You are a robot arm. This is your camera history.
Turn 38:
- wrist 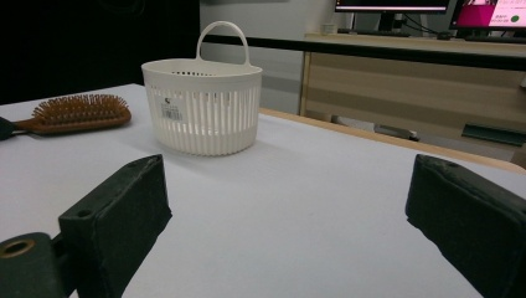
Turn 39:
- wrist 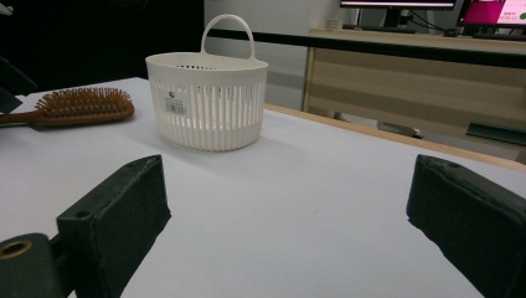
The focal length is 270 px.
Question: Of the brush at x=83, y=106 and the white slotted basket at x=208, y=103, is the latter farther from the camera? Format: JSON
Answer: {"answer": false}

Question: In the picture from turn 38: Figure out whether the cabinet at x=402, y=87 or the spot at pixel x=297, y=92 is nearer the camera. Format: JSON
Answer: {"answer": "cabinet at x=402, y=87"}

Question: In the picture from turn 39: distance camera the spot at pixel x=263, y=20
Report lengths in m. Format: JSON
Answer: {"answer_m": 1.51}

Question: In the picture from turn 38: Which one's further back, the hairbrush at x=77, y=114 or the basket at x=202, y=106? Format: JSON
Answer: {"answer": "hairbrush"}

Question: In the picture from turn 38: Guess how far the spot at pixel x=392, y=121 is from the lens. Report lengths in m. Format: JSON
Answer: {"answer_m": 1.37}

